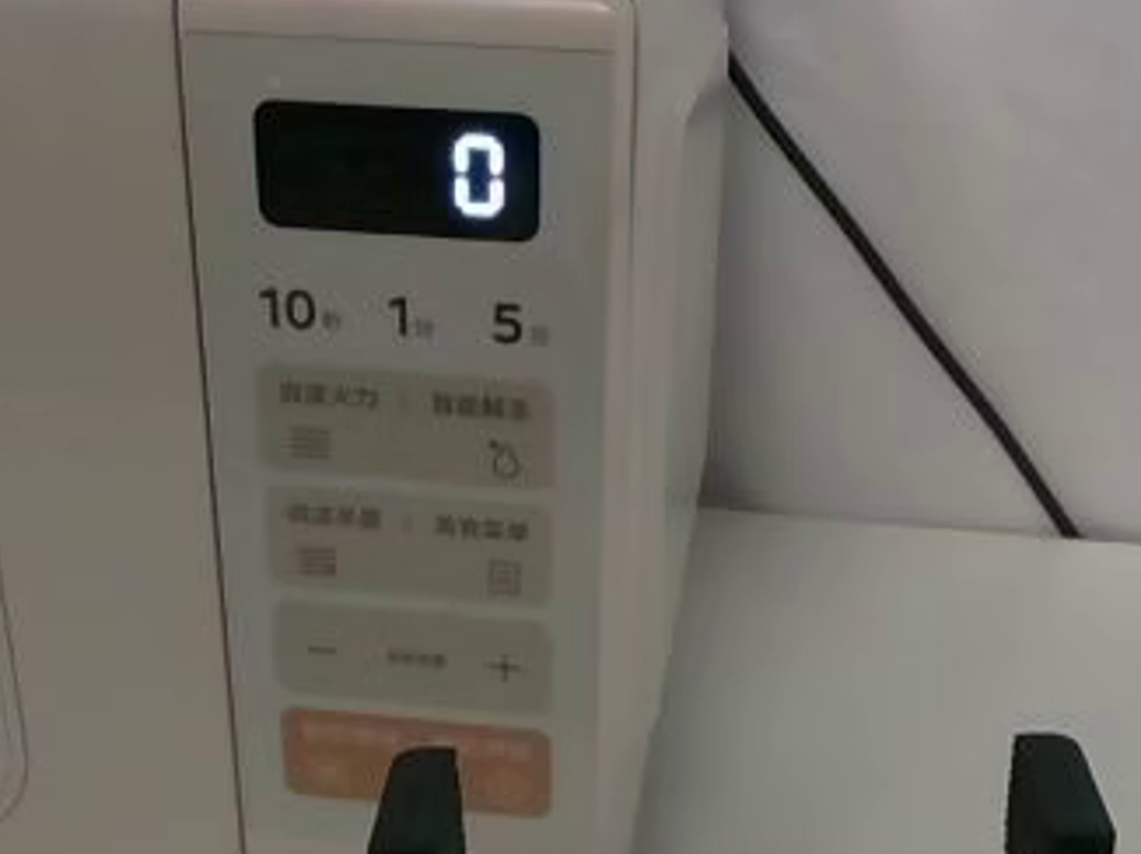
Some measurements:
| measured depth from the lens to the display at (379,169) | 25.5 centimeters |
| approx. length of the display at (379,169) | 5.3 centimeters |
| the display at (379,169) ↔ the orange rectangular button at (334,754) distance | 13.4 centimeters |
